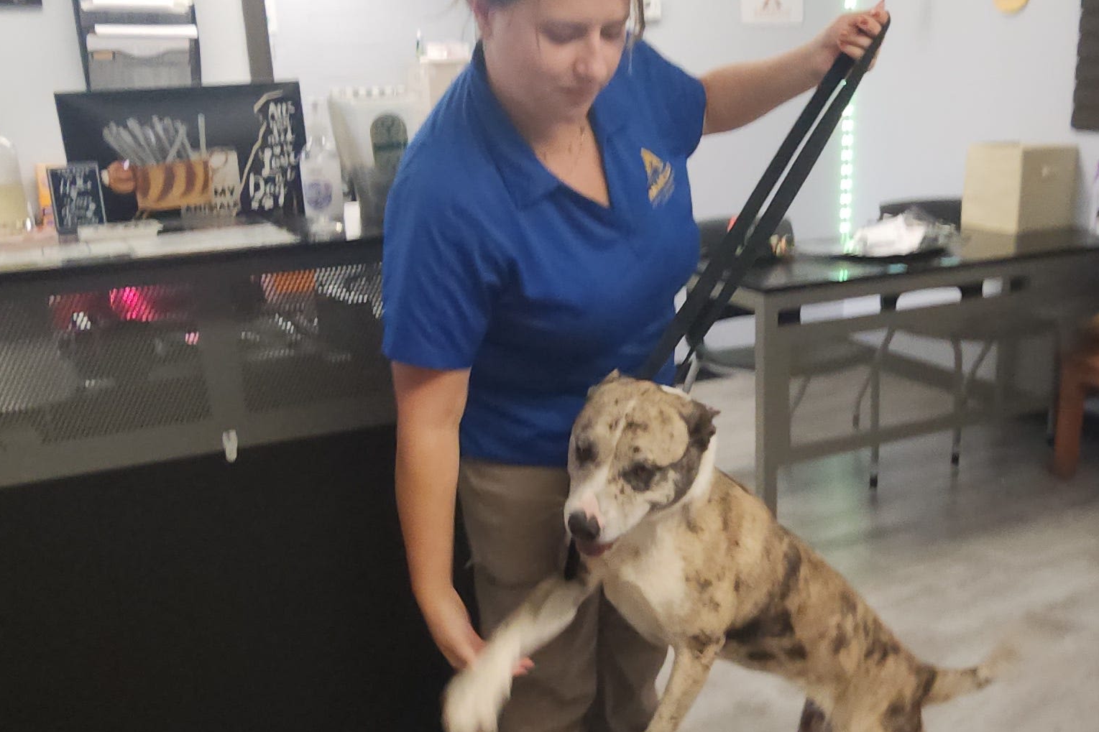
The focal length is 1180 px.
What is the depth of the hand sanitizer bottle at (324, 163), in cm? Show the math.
Endpoints: (312, 104), (329, 239)
Real size ≈ 28.8 cm
Apparent size = √((329 - 312)² + (239 - 104)²) = 136 px
Distance from the camera = focal length × real size / apparent size = 1180 × 28.8 / 136 = 249.9 cm
